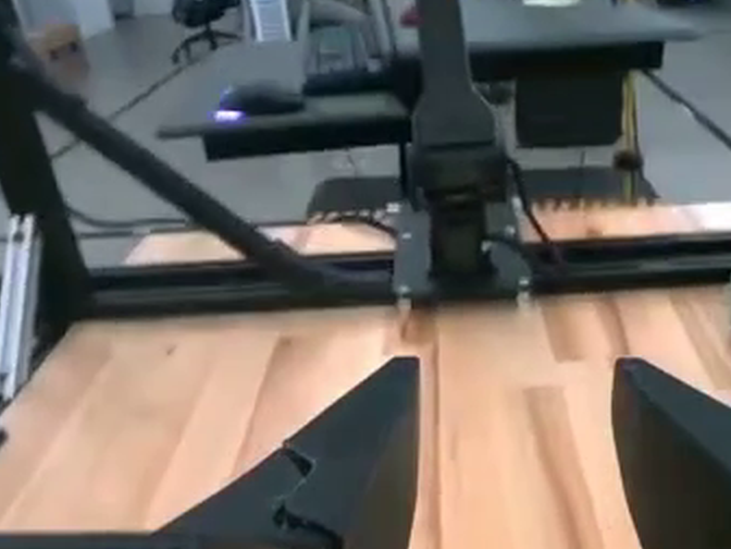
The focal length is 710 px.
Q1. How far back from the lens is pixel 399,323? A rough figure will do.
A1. Around 25 inches

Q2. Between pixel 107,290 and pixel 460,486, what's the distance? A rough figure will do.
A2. Around 16 inches

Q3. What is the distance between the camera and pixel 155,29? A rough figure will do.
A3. Around 209 inches

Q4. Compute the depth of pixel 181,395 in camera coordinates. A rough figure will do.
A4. Around 23 inches

